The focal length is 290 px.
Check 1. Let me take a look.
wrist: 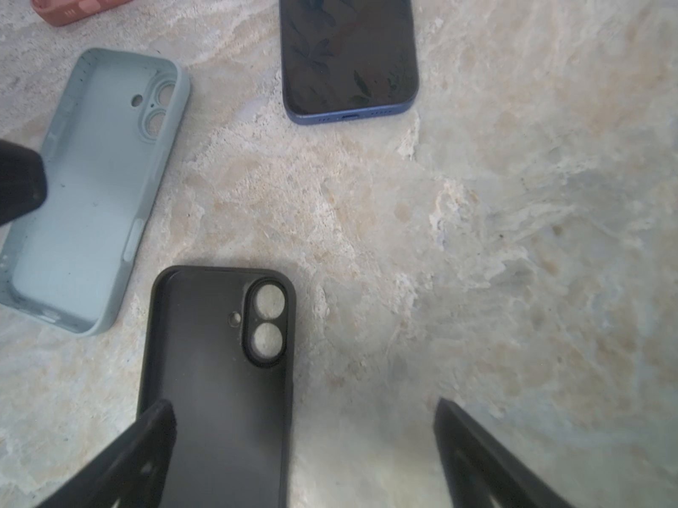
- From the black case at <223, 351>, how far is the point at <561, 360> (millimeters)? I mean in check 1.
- 156 millimeters
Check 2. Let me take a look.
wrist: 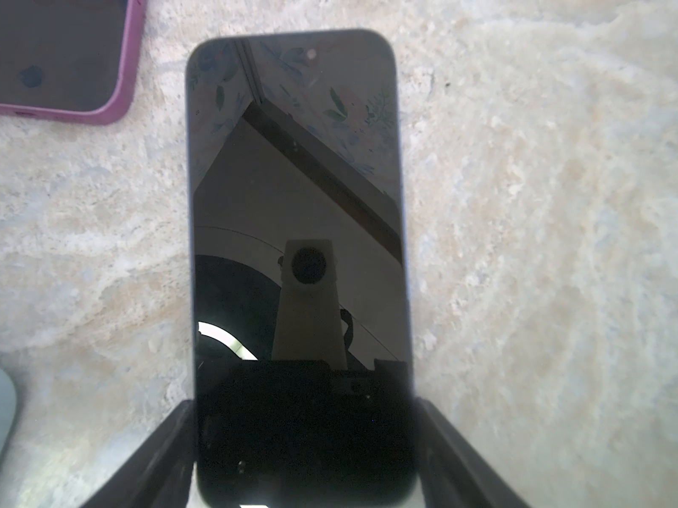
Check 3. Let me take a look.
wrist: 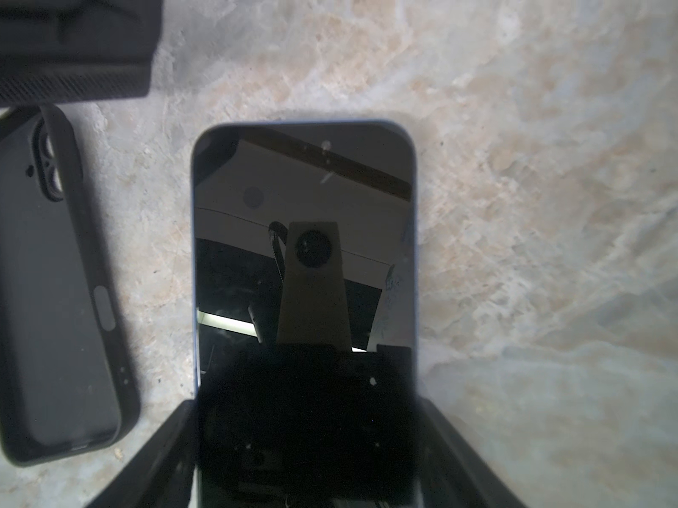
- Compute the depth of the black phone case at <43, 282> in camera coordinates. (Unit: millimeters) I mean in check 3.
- 124 millimeters
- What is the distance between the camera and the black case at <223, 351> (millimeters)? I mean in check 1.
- 137 millimeters
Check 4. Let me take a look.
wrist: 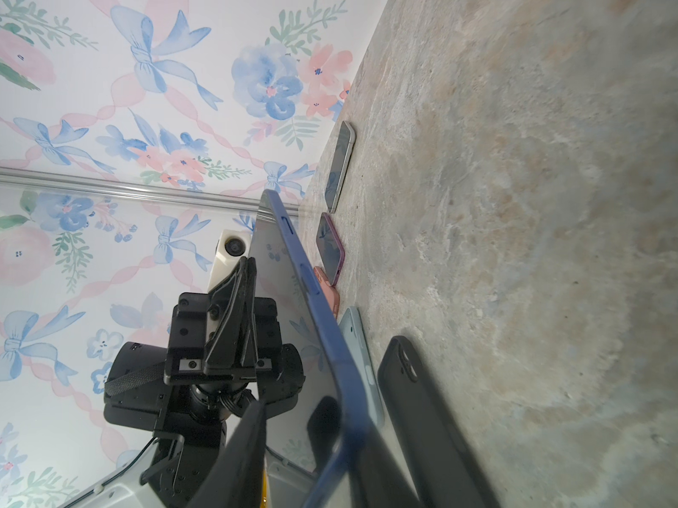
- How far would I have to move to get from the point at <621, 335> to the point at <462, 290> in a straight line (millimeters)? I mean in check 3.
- 44 millimeters
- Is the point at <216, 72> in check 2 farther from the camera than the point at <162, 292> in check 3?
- no
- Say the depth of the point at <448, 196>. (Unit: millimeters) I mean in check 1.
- 151 millimeters
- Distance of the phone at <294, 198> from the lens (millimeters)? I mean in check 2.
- 96 millimeters
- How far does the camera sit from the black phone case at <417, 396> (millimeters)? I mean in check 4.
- 275 millimeters
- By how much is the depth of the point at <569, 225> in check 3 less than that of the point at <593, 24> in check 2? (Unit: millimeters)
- 21 millimeters
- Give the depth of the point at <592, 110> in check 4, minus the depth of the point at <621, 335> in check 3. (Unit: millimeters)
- 71 millimeters
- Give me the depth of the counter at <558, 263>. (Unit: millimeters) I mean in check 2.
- 111 millimeters
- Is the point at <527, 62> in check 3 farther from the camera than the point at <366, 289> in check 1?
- no
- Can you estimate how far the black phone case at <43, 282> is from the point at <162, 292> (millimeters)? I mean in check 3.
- 70 millimeters
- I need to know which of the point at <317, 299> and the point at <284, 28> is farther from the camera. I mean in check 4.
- the point at <284, 28>
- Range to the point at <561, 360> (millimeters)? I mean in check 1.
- 140 millimeters
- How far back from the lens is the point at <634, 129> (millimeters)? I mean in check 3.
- 97 millimeters
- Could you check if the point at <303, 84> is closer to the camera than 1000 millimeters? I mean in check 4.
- yes
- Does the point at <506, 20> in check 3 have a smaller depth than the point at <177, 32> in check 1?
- yes
